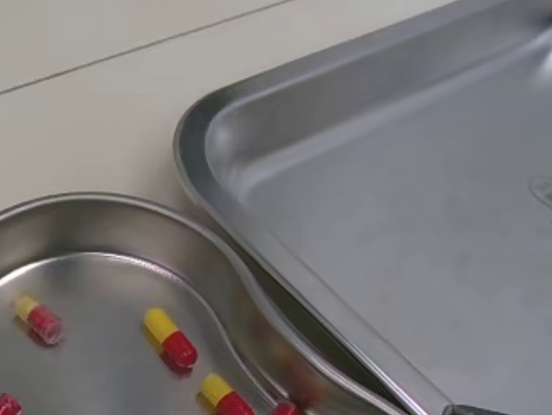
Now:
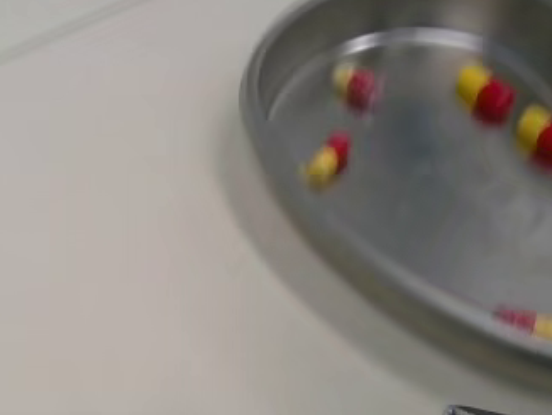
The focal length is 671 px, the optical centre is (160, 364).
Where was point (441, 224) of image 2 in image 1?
out of view
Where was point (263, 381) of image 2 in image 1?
out of view
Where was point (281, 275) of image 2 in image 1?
out of view
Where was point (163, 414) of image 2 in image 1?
out of view
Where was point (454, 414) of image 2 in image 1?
on the gripper
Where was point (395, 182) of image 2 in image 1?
out of view
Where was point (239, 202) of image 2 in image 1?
out of view
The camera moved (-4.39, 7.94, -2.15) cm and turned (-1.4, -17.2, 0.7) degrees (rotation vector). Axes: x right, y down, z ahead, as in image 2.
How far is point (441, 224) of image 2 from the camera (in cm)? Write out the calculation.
Match in image 1: out of view, so can't triangulate
Depth by eye ≈ 20.2 cm
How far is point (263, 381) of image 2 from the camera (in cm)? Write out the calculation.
Match in image 1: out of view, so can't triangulate
Depth by eye ≈ 17.9 cm
